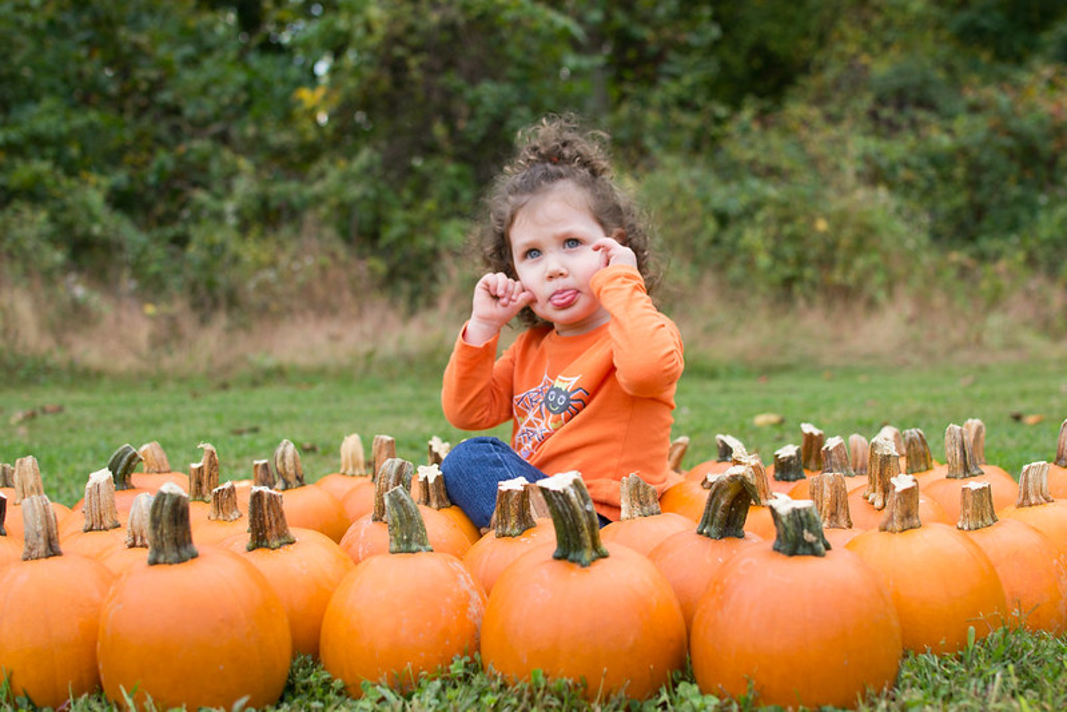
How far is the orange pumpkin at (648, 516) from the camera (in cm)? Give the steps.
Opposite edges: (624, 477), (687, 530)
Real size ≈ 22.3 cm
Apparent size = √((687 − 624)² + (530 − 477)²) = 82 px
Focal length ≈ 920 px
Depth = focal length × real size ÷ apparent size = 920 × 22.3 ÷ 82 = 250.2 cm
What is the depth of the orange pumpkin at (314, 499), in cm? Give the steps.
Opposite edges: (273, 457), (340, 540)
Real size ≈ 35.9 cm
Apparent size = √((340 − 273)² + (540 − 457)²) = 107 px
Depth = focal length × real size ÷ apparent size = 920 × 35.9 ÷ 107 = 308.7 cm
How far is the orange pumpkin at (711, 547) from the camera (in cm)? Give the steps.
Opposite edges: (748, 466), (689, 628)
Real size ≈ 40.6 cm
Apparent size = √((748 − 689)² + (628 − 466)²) = 172 px
Depth = focal length × real size ÷ apparent size = 920 × 40.6 ÷ 172 = 217.2 cm
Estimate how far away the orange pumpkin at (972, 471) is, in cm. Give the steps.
Opposite edges: (946, 429), (1014, 502)
Real size ≈ 31.1 cm
Apparent size = √((1014 − 946)² + (502 − 429)²) = 100 px
Depth = focal length × real size ÷ apparent size = 920 × 31.1 ÷ 100 = 286.1 cm
